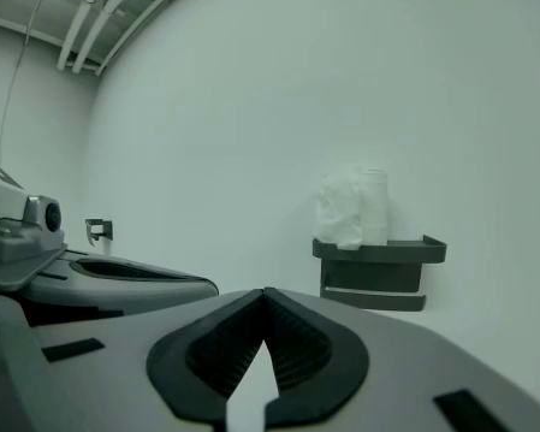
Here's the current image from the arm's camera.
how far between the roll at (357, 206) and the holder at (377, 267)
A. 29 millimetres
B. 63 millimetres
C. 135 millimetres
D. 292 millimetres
C
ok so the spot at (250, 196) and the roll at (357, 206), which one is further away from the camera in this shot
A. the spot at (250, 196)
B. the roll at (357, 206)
A
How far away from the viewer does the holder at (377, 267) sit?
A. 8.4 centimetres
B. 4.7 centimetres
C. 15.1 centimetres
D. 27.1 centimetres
D
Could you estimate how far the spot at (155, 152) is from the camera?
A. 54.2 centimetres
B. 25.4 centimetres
A
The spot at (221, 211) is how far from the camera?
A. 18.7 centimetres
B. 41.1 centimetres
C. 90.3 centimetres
B
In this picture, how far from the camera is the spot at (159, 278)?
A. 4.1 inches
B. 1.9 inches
A
